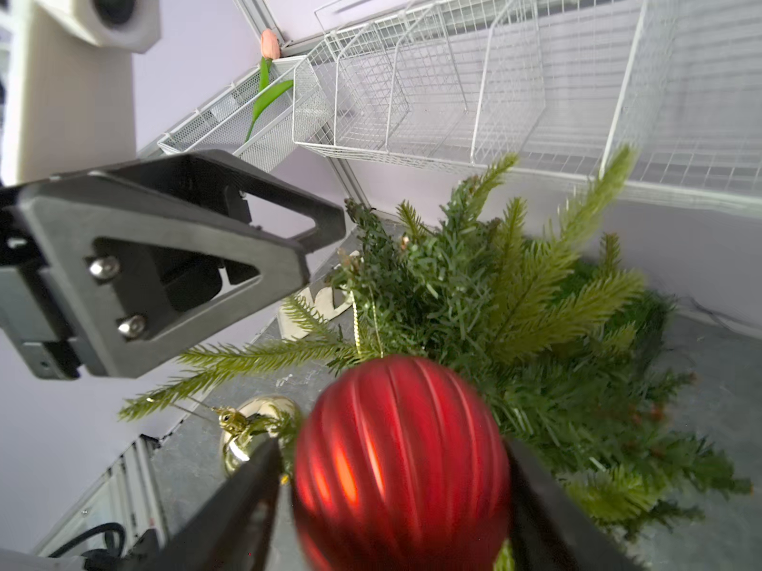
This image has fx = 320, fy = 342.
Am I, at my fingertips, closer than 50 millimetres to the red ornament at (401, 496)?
Yes
